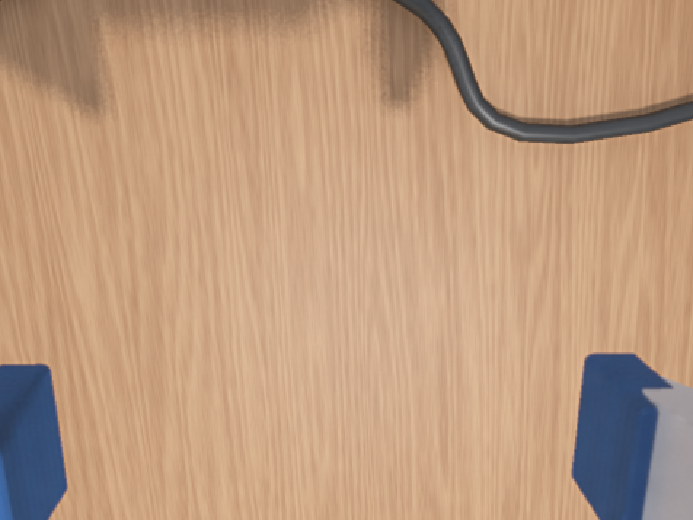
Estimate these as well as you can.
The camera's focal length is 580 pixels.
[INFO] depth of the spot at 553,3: 18 cm
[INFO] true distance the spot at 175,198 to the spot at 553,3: 13 cm
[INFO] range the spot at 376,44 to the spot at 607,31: 7 cm
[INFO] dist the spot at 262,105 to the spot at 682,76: 13 cm
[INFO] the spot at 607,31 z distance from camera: 18 cm
